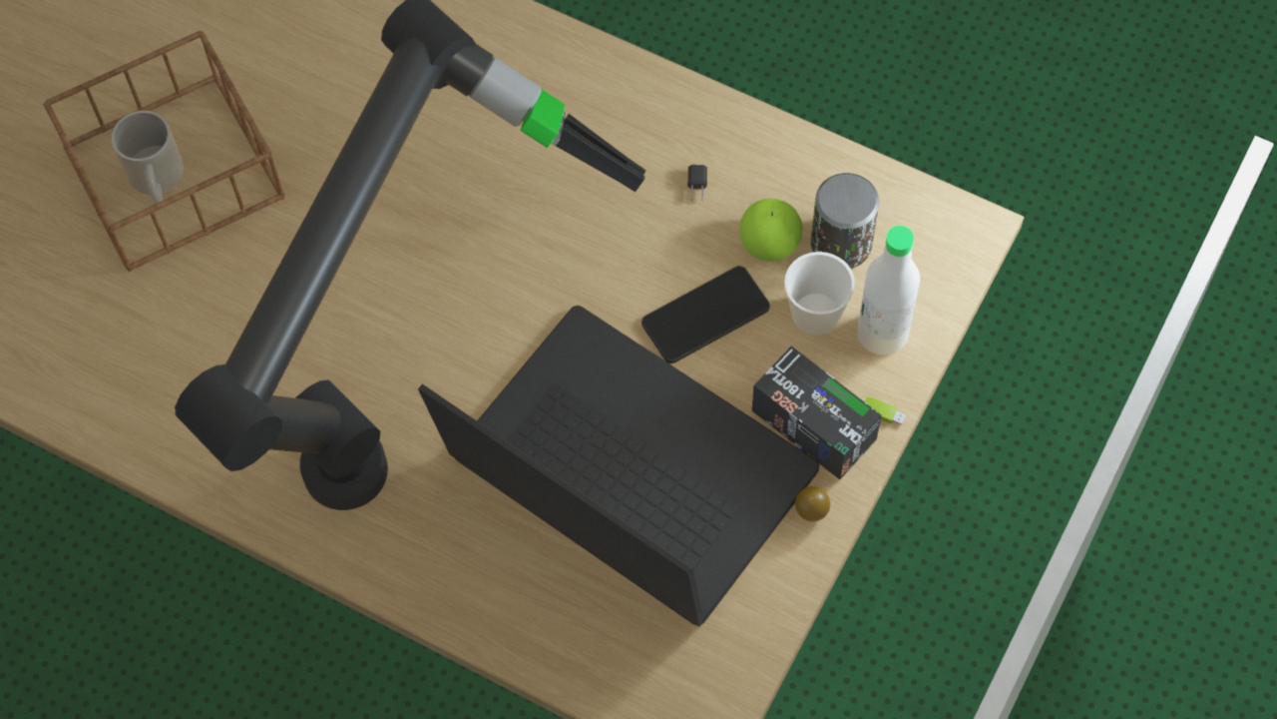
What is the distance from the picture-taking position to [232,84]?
2689 mm

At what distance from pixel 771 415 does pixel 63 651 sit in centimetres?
140.7

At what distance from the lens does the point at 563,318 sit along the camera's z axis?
2.652m

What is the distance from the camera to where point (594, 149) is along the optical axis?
2593 millimetres

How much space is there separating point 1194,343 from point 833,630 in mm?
772

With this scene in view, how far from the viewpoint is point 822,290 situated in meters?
2.660

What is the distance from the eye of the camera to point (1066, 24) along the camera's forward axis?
154.14 inches

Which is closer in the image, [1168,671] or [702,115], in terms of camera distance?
[702,115]

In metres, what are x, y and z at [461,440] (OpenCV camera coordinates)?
(-0.193, 0.089, 2.465)

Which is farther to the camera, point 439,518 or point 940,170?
point 940,170

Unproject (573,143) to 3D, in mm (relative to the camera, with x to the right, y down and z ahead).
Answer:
(-75, -248, 2588)

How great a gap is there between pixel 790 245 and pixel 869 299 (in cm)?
15.2

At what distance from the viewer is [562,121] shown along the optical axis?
2622 millimetres

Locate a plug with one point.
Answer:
(697, 178)

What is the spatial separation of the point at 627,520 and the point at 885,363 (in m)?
0.361

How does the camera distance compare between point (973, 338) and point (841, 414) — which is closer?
point (841, 414)

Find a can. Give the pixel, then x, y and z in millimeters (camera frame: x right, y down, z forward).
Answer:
(845,218), at (238, -162, 2591)

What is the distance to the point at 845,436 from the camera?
8.252 ft

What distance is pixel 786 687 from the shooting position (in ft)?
11.180
